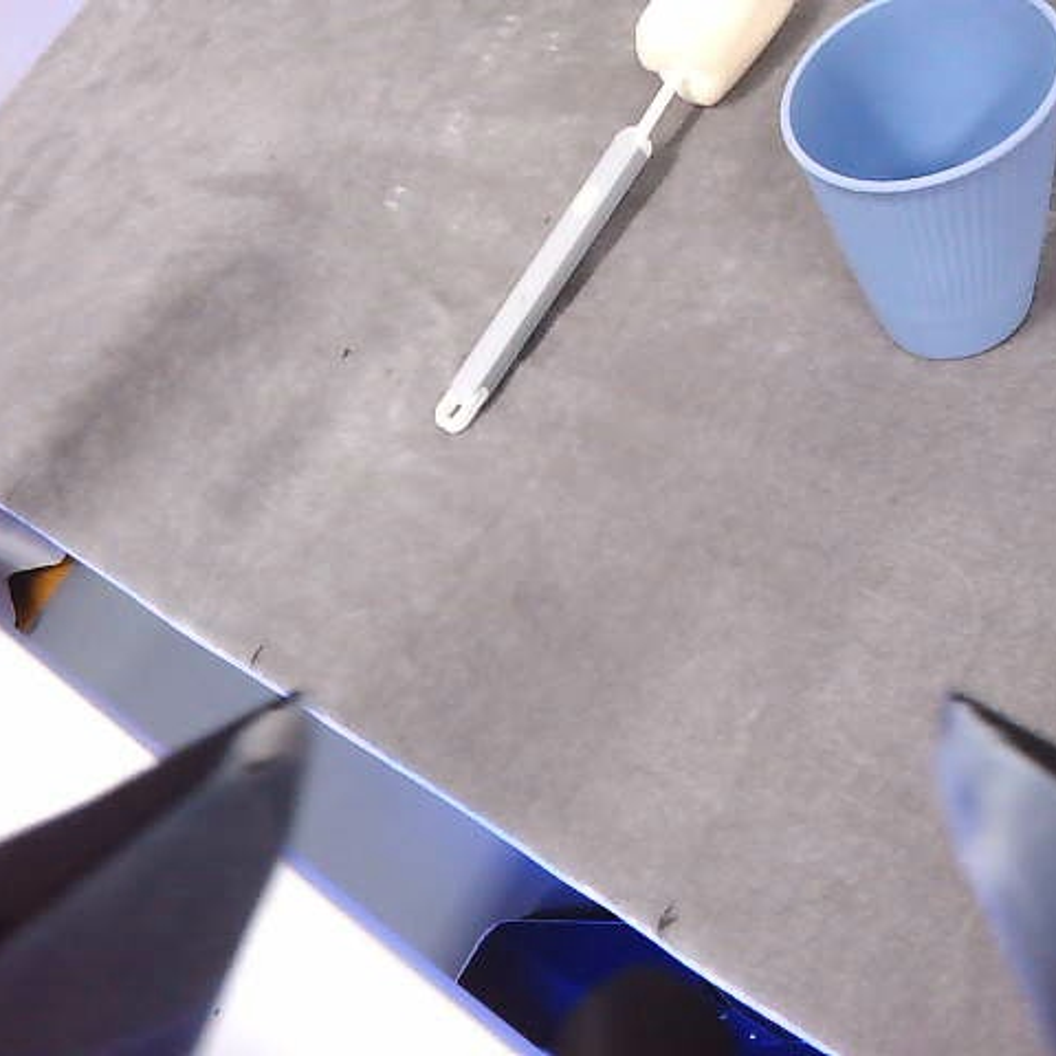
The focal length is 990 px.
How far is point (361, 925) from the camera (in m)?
0.363
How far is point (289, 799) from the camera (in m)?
0.123
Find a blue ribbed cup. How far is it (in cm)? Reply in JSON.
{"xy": [922, 111], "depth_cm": 34.1}
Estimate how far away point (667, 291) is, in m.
0.438
